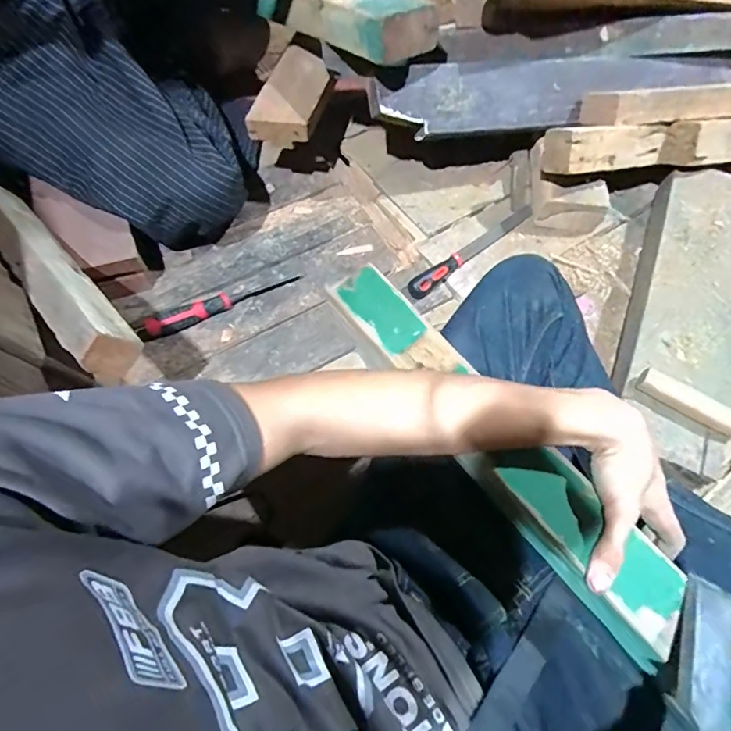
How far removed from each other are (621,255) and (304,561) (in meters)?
0.754

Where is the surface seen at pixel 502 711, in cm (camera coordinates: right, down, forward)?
(10.0, 25.0, 35.9)

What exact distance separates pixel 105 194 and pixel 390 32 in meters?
0.475

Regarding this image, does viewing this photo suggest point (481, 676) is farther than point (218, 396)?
Yes

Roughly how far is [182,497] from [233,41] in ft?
3.409

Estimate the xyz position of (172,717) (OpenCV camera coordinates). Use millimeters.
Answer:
(-85, 157, 226)

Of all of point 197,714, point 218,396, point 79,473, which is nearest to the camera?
point 197,714

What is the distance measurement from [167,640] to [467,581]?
0.254 m

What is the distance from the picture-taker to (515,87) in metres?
0.834

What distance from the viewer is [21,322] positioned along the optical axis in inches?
22.35

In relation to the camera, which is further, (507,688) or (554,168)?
(554,168)

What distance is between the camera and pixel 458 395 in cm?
37.7

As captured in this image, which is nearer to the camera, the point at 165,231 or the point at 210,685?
the point at 210,685

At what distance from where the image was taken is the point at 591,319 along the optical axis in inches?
31.44

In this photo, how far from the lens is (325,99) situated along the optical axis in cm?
85.2

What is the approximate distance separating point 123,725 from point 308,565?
0.245 meters

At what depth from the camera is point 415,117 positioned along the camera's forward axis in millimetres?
792

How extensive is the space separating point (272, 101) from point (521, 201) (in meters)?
0.478

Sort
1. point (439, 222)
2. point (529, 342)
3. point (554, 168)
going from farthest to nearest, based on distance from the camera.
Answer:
point (439, 222) → point (554, 168) → point (529, 342)

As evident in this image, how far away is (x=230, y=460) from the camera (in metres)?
0.324

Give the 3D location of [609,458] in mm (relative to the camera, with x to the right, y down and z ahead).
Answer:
(185, 70, 370)

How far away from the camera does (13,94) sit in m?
0.730

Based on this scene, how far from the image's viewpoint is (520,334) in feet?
1.776
